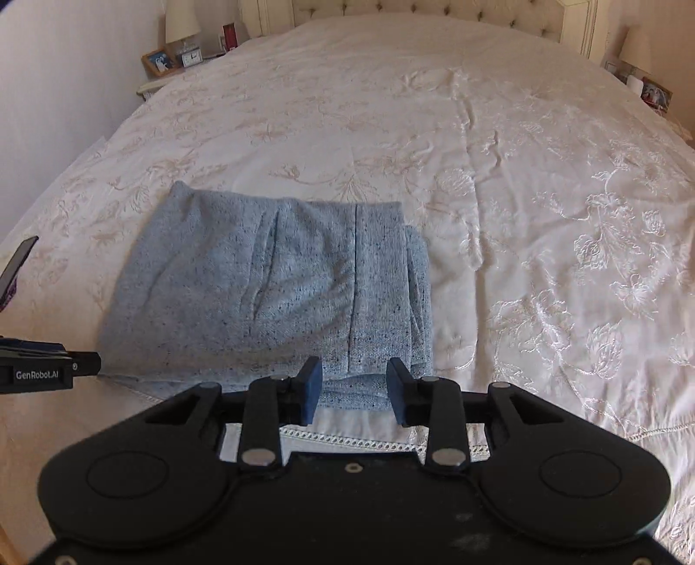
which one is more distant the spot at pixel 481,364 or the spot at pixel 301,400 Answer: The spot at pixel 481,364.
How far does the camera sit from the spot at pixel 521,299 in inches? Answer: 10.6 inches.
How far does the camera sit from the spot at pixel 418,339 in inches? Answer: 9.3 inches.
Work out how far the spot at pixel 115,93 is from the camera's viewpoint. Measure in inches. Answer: 43.2 inches.
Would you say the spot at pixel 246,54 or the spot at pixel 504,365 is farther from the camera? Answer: The spot at pixel 246,54.
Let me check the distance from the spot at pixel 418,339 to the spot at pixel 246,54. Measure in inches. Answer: 45.1 inches.
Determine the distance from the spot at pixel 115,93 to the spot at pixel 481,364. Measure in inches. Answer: 74.4 inches.
